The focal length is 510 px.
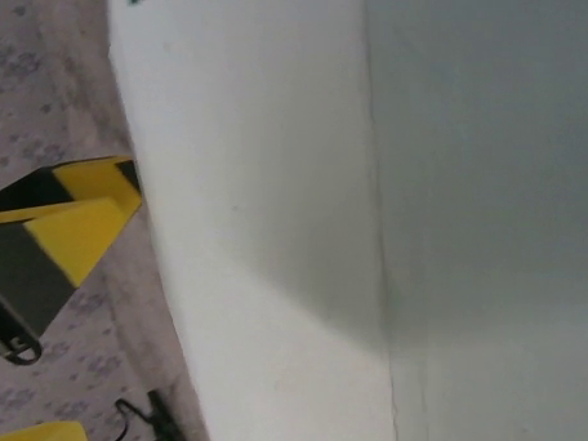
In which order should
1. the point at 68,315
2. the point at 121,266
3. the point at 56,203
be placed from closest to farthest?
the point at 56,203 → the point at 121,266 → the point at 68,315

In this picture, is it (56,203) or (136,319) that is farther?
(136,319)

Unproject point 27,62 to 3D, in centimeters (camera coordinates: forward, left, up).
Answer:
(64.8, 32.5, 19.3)

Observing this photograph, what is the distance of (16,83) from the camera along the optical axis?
2.125 ft

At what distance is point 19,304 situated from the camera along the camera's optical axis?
23.3 cm

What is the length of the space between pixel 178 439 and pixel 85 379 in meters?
0.320

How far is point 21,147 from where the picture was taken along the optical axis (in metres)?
0.667

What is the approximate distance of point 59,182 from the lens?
326 millimetres

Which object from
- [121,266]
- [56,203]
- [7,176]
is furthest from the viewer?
[7,176]

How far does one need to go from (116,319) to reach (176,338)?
372 millimetres

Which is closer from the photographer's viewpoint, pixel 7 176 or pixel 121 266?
pixel 121 266

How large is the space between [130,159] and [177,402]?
0.974 ft

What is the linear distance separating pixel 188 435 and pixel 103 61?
1.187ft

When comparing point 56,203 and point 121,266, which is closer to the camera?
point 56,203

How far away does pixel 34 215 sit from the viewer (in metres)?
0.230

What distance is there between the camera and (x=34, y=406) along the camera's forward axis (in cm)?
77.6

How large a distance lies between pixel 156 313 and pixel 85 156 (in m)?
0.218

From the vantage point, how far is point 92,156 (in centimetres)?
54.6

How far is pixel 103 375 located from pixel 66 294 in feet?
2.168

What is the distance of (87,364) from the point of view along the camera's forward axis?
80.4cm

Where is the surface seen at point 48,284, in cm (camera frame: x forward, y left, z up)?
(23.3, 11.0, -2.9)

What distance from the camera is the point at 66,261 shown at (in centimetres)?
23.5

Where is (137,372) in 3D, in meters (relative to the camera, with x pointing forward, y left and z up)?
(0.722, 0.223, -0.217)
